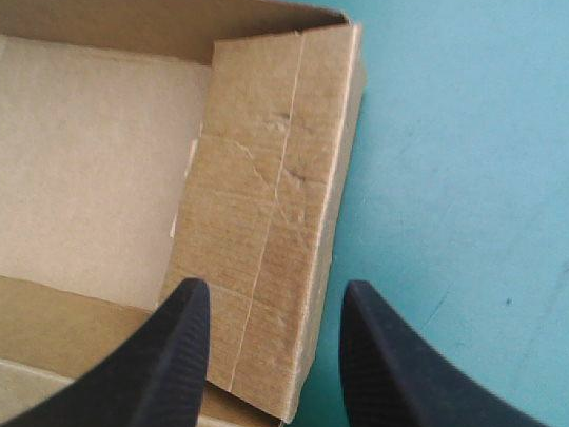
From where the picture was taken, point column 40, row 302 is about 12.9in away.
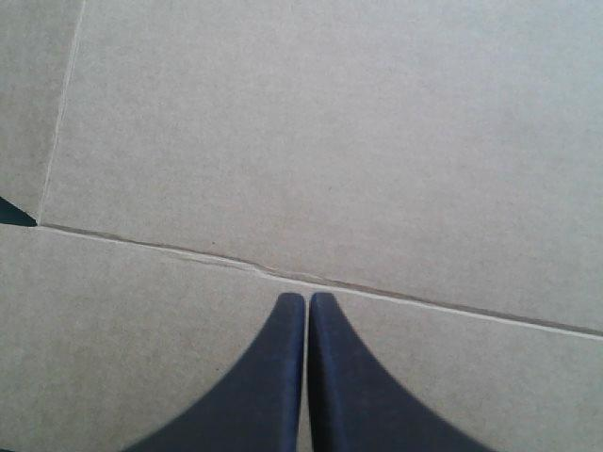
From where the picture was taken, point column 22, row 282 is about 9.8in away.
